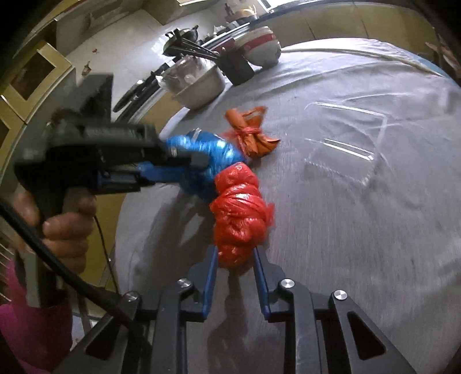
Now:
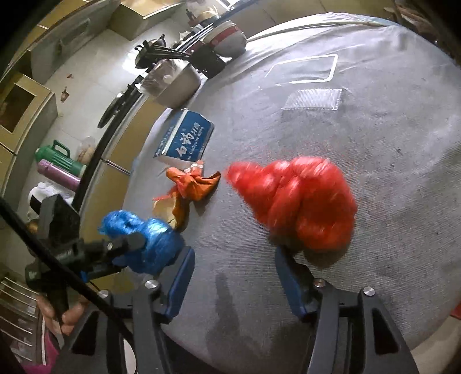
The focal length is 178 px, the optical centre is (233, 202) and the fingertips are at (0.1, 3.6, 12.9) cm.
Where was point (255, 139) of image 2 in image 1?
[267, 190]
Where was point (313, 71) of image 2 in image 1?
[350, 117]
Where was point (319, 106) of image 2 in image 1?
[348, 172]
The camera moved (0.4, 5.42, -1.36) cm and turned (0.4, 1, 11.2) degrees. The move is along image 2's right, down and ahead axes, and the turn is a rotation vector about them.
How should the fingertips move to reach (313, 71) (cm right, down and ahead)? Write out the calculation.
Match in image 1: (350, 117)
Lens distortion: too large to triangulate
Estimated depth: about 17.2 cm
Right of the camera: about 10.8 cm
Down from the camera: about -17.7 cm
Offset = (right, down, depth) - fingertips = (10.8, -17.7, 17.2) - (0.1, 3.6, 12.9) = (10.7, -21.3, 4.3) cm
Between the fingers? no
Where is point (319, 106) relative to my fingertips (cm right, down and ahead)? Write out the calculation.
Match in image 1: (348, 172)
Lens distortion: too large to triangulate
Estimated depth: about 14.8 cm
Right of the camera: about 9.0 cm
Down from the camera: about -10.0 cm
Offset = (right, down, depth) - fingertips = (9.0, -10.0, 14.8) - (0.1, 3.6, 12.9) = (8.9, -13.6, 1.9) cm
Between the fingers? no
